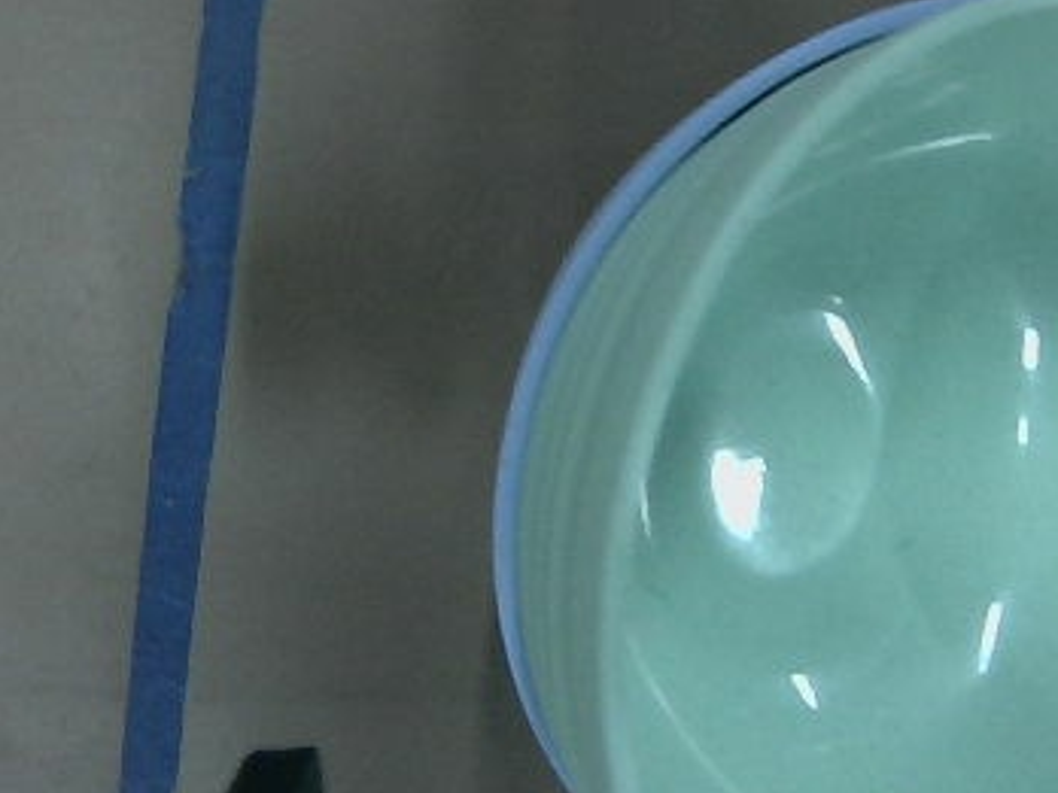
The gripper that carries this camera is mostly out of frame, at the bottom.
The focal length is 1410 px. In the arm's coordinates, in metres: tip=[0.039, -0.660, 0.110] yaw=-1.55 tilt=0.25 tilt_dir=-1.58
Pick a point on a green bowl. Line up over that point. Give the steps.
Green bowl: pixel (968, 429)
Going straight down, the gripper lands at: (558, 505)
Gap right in the picture ~ 0.078 m
Gap up in the picture ~ 0.011 m
Picture right, in the arm's axes = (cos(yaw), sin(yaw)) = (cos(-1.55), sin(-1.55)) = (0.021, -1.000)
Picture up, in the arm's axes = (-sin(yaw), cos(yaw)) = (1.000, 0.021)
Move = gap right * picture right + gap up * picture up = 0.078 * (0.021, -1.000) + 0.011 * (1.000, 0.021) = (0.013, -0.078) m
Target = tip + move = (0.039, -0.660) + (0.013, -0.078) = (0.052, -0.738) m
Distance to move = sqrt(0.013**2 + (-0.078)**2) = 0.079 m
Lined up before moving (within 0.02 m)? 0.079 >= 0.02, so no
